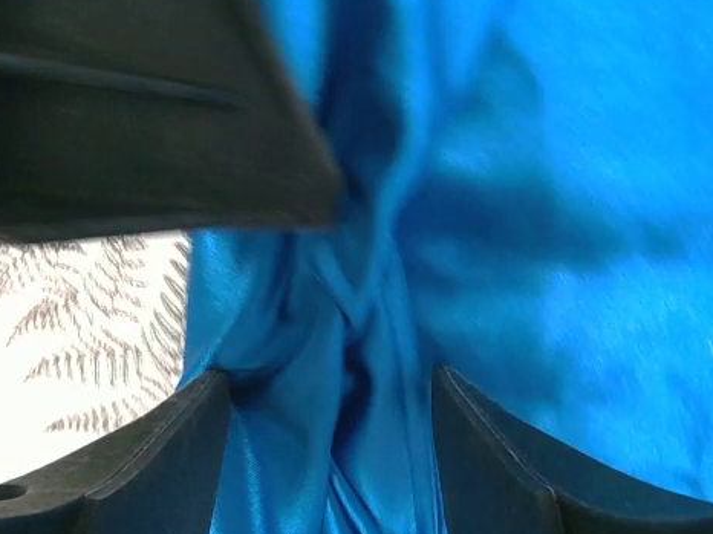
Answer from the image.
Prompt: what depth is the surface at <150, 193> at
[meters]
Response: It's about 0.099 m away.

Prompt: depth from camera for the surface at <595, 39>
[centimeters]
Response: Somewhere near 13.1 cm.

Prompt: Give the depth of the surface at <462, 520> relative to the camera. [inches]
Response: 4.3 in from the camera.

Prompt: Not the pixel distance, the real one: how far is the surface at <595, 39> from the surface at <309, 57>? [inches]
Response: Roughly 2.4 in.

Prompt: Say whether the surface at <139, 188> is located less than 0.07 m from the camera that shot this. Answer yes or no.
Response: No.

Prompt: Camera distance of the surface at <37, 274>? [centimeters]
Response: 17.2 cm or so.

